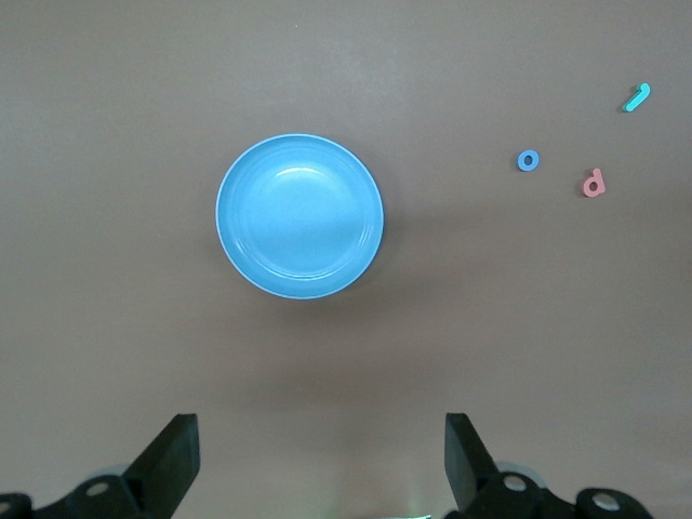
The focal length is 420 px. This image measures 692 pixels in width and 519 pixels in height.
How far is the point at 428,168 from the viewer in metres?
0.503

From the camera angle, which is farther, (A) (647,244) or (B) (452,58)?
(A) (647,244)

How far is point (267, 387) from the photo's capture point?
0.580 m

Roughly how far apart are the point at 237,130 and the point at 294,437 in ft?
1.395

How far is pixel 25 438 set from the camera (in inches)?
23.60

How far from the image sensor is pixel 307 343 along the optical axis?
56.3cm

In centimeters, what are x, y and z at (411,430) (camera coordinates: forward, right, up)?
(60.0, 8.9, -23.9)

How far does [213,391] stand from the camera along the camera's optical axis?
0.582 metres

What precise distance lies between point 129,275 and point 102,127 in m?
0.182

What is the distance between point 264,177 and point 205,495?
19.12 inches

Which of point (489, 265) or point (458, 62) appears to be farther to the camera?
point (489, 265)

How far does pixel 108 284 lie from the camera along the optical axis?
21.22 inches

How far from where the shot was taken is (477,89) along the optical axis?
1.574 feet

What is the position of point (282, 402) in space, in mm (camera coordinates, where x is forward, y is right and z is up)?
(587, -93, -194)

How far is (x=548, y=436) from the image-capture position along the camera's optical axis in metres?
0.604

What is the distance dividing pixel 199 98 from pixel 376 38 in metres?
0.213

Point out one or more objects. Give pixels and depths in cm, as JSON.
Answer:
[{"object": "blue plate", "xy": [301, 216], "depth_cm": 51.4}]
